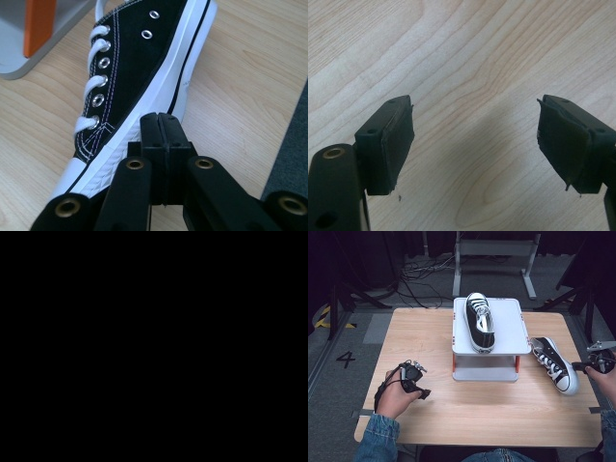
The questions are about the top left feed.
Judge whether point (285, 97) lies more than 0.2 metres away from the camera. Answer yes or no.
Yes.
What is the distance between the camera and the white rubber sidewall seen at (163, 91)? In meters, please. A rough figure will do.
The range from the camera to the white rubber sidewall seen at (163, 91) is 0.12 metres.
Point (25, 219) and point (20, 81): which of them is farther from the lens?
Of point (25, 219) and point (20, 81), the camera is farther from point (20, 81).
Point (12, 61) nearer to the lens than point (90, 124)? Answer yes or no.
No.
